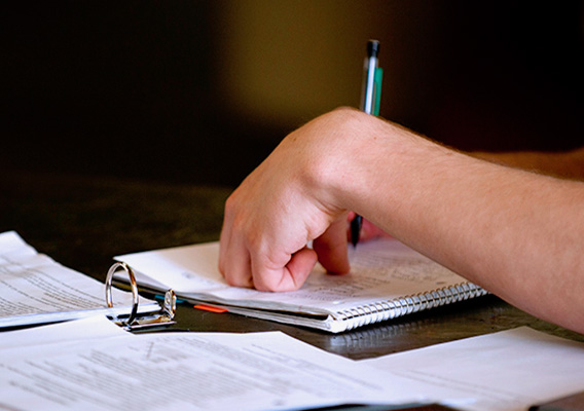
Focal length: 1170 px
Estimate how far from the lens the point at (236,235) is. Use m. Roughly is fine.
0.76 m
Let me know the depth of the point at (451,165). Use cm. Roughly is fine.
67 cm
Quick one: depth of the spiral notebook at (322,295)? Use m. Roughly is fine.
0.73 m
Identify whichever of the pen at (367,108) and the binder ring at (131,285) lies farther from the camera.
The pen
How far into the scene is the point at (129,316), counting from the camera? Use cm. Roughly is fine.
68 cm
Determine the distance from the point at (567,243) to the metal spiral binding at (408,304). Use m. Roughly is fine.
0.12 m
